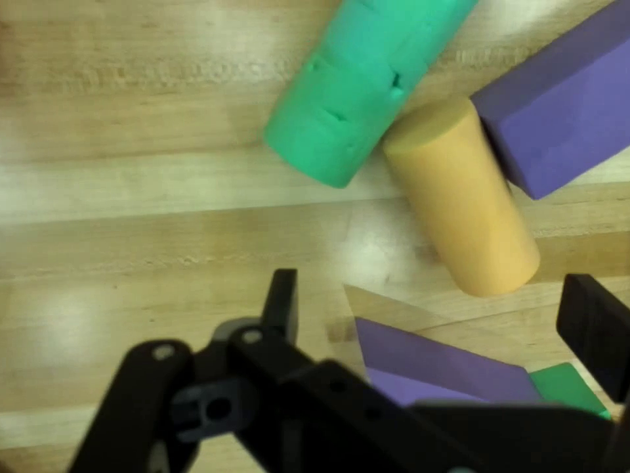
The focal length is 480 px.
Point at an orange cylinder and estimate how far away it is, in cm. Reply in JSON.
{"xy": [464, 203], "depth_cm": 17.5}
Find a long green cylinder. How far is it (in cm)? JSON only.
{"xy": [368, 85], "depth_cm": 15.6}
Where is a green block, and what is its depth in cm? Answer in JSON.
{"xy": [567, 387], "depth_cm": 25.4}
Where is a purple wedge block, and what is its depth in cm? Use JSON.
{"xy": [440, 362], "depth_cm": 23.4}
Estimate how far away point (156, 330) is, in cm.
23.4
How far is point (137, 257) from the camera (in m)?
0.215
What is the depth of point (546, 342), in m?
0.262
